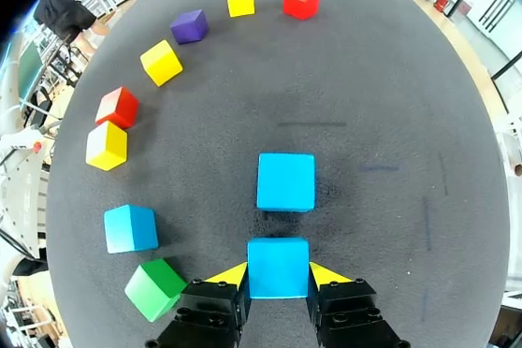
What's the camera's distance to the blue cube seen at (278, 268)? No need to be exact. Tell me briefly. About 4 in.
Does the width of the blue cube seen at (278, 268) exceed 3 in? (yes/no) no
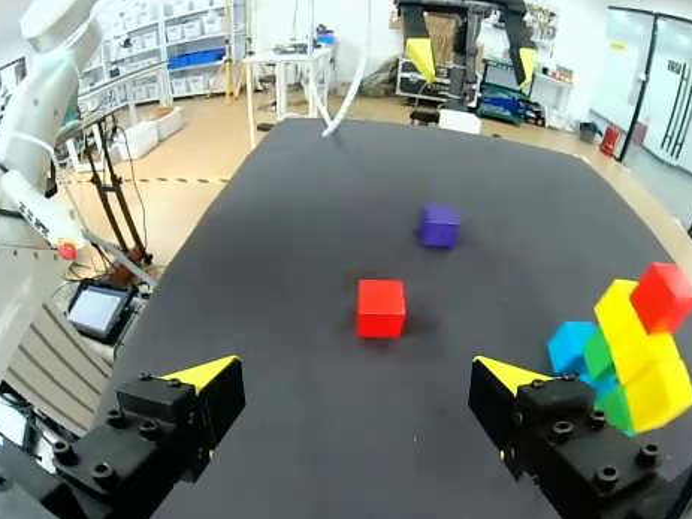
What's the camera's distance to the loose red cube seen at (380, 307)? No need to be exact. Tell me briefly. About 8 in.
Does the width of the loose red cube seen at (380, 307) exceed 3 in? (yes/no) no
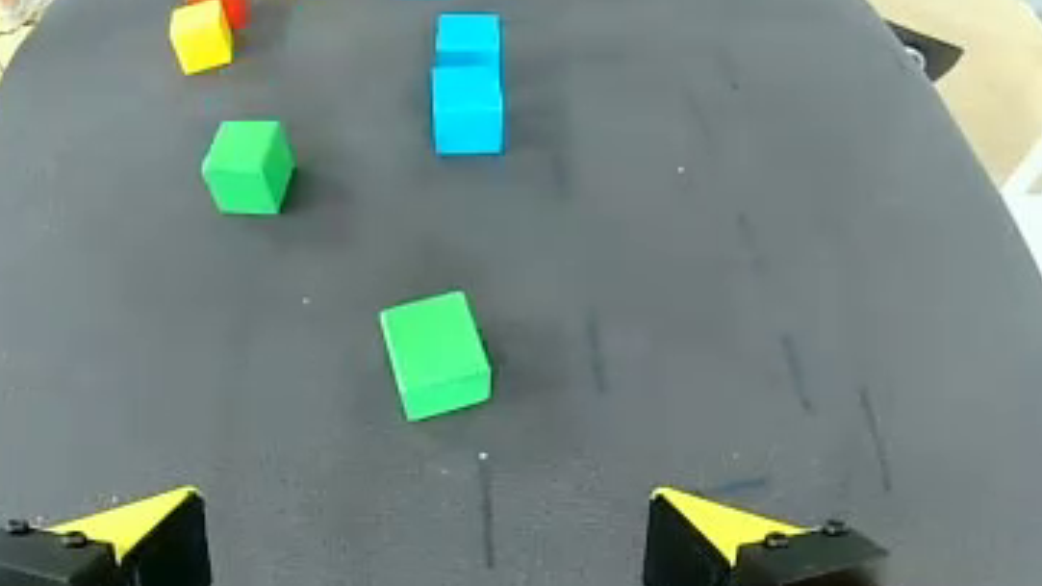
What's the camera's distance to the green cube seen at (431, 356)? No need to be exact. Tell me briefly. About 8 in.
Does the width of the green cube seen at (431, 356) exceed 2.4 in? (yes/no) no
